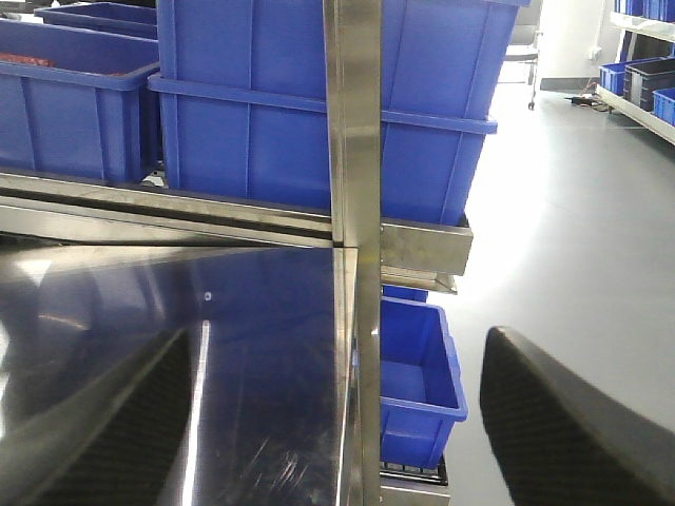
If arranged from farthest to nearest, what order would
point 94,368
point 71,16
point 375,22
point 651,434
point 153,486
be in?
point 71,16, point 375,22, point 94,368, point 153,486, point 651,434

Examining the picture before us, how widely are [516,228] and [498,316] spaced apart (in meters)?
0.839

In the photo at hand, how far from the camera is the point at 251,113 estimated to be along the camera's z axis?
0.731 metres

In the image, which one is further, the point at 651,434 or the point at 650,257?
the point at 650,257

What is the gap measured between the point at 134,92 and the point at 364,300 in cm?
43.6

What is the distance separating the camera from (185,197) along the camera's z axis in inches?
29.85

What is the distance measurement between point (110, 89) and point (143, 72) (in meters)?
0.062

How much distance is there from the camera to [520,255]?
2.510 m

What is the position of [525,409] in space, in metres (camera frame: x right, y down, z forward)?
(0.035, 0.032, 0.097)

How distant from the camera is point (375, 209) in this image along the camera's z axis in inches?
27.02

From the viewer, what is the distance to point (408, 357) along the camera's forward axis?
4.836 ft

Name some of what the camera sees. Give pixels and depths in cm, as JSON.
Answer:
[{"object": "steel post", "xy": [353, 127], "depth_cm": 63.5}]

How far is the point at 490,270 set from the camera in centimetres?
238.9

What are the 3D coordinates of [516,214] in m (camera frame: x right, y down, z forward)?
(0.999, -0.118, 2.915)

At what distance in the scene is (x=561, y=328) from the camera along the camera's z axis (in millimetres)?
2004

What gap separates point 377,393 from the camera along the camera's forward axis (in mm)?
809

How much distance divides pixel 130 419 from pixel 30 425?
15 mm

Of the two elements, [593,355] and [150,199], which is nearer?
[150,199]
